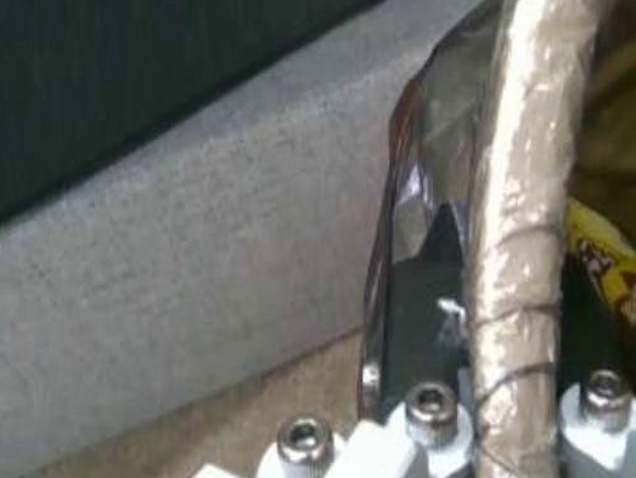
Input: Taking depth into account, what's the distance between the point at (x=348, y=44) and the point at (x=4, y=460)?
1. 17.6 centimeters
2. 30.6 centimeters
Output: 2
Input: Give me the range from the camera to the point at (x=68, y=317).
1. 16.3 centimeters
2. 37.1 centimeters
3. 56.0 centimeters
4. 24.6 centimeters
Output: 2
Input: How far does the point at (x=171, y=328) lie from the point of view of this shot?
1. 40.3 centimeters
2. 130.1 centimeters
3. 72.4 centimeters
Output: 1
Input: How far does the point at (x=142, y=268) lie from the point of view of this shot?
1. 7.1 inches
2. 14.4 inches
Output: 2
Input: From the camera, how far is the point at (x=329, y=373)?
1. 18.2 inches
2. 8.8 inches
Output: 1
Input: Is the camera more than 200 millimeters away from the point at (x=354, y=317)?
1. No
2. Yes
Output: 2
